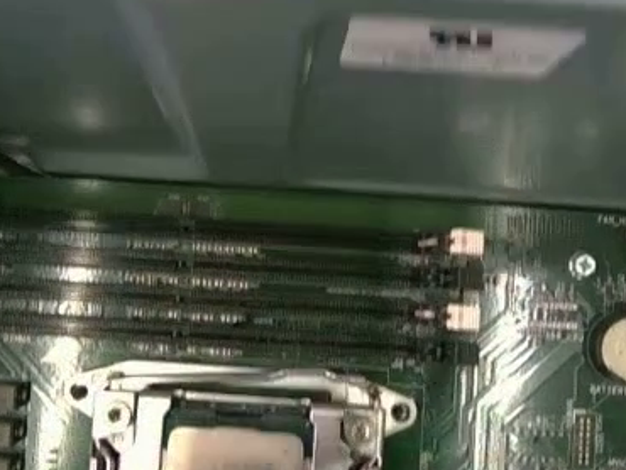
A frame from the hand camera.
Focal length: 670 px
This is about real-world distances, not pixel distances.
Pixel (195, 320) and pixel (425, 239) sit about 2.8 inches from each other.
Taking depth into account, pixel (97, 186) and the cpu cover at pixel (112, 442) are 2.9 inches apart.
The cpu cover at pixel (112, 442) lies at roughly 7.4 inches from the camera.
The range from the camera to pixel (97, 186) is 7.7 inches.
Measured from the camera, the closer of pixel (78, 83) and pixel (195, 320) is pixel (78, 83).
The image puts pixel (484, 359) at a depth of 7.9 inches.
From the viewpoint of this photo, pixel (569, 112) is 4.6 inches away.
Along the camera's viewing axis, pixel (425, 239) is 7.8 inches out.
